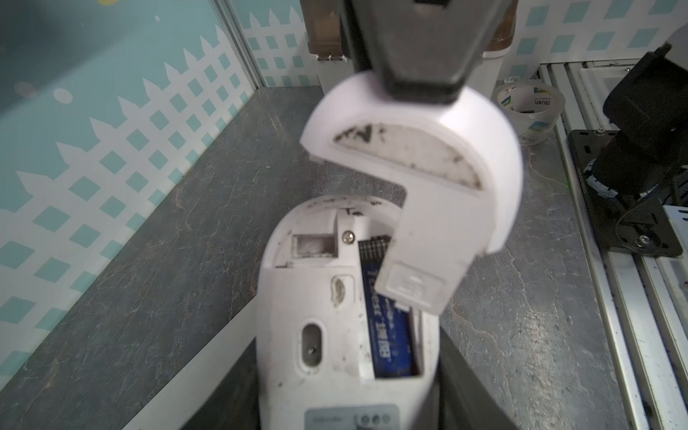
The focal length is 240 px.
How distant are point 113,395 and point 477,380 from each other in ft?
1.437

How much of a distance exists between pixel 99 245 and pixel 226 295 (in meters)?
0.304

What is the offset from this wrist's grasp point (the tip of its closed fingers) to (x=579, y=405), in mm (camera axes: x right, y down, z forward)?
(206, 114, 119)

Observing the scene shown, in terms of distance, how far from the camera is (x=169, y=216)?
0.465 meters

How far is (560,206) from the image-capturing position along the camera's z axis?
0.324 metres

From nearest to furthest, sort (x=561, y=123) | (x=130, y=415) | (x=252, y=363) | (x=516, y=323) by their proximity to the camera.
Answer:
1. (x=252, y=363)
2. (x=516, y=323)
3. (x=130, y=415)
4. (x=561, y=123)

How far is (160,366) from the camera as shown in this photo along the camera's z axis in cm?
30.7

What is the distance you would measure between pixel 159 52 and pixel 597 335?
2.678 feet

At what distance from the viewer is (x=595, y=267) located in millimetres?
275

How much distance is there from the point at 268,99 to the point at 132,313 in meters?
0.539

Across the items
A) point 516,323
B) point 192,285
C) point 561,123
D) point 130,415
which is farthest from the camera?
point 561,123

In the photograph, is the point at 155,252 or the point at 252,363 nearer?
the point at 252,363

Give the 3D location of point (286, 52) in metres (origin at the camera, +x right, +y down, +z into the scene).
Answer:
(-0.167, -0.398, 0.656)

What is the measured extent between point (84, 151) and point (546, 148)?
77.1 cm

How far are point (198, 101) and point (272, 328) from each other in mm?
691

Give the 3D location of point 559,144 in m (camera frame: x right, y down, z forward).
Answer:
(0.342, -0.096, 0.388)

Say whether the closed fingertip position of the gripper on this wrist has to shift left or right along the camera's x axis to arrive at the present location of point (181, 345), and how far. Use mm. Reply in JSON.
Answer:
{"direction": "left", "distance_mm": 219}

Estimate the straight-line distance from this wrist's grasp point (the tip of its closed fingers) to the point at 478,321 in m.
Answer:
0.233

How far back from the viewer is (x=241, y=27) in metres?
0.642

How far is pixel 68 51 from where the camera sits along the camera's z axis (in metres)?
0.385

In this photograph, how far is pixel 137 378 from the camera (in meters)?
0.304

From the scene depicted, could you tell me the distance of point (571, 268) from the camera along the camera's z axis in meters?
0.279

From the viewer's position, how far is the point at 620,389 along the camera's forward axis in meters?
0.217

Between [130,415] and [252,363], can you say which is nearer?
[252,363]

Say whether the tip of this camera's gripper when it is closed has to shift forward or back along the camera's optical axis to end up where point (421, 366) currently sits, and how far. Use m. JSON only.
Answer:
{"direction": "back", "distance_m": 0.026}

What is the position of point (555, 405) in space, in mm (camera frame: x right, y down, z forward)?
(188, 167, 217)

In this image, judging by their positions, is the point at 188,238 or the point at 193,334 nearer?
the point at 193,334
